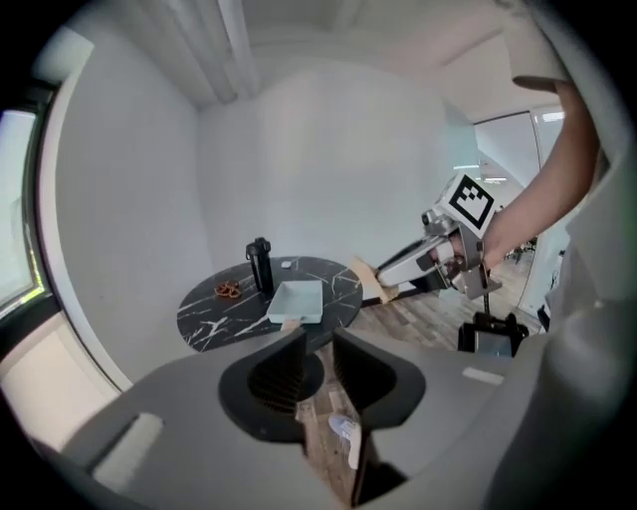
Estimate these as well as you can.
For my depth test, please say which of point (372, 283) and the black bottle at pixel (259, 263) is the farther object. black bottle at pixel (259, 263)
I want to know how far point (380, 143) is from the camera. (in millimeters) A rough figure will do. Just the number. 1093
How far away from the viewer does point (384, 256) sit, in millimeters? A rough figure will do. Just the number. 1384
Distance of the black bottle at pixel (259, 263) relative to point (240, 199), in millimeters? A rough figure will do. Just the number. 808
